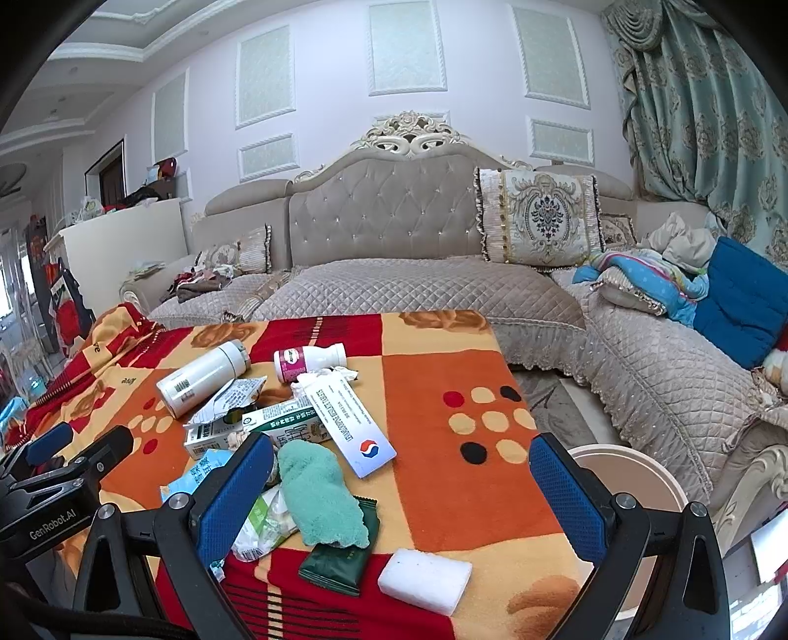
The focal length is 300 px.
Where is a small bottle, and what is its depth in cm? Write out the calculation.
Position in the image: (291, 363)
Edges: (275, 368), (345, 353)
Apparent size = √((345 - 275)² + (368 - 353)²) = 72 px
Physical size ≈ 10.7 cm
Depth = focal length · physical size / apparent size = 300 · 10.7 / 72 = 44.6 cm
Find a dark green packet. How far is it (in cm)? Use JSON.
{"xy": [329, 567], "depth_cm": 18.7}
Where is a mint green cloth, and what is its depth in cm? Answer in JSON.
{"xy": [326, 514], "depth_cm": 20.8}
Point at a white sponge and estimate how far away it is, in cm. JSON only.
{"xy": [428, 581], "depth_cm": 16.2}
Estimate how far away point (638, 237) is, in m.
1.345
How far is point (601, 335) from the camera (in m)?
0.948
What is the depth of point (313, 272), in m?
1.429
